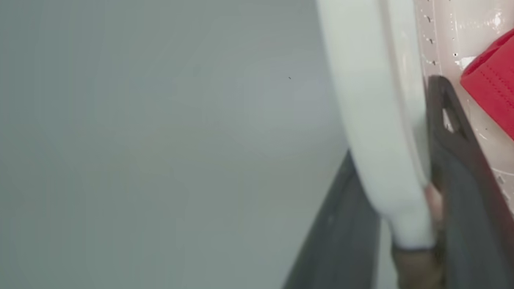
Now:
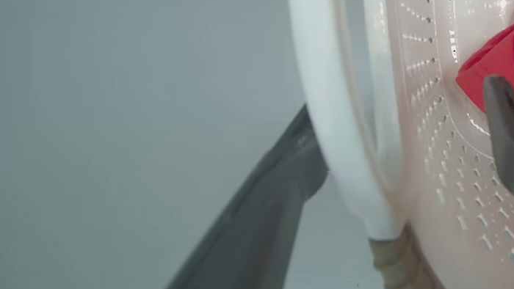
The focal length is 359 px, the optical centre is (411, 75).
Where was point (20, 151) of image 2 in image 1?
out of view
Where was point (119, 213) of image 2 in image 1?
[17, 221]
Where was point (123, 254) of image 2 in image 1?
[21, 269]
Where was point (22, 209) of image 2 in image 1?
out of view
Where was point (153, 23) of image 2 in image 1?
out of view
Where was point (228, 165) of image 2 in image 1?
[150, 164]
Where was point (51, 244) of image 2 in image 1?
out of view
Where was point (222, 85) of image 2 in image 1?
[147, 71]
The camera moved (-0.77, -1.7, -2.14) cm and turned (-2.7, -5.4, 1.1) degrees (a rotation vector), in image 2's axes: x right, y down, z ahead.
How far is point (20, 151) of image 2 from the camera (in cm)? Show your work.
Same point in image 1: out of view, so can't triangulate
Depth: about 25.3 cm
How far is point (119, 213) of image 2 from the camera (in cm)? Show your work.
Same point in image 1: (17, 221)
Lens distortion: too large to triangulate
Depth: about 25.0 cm
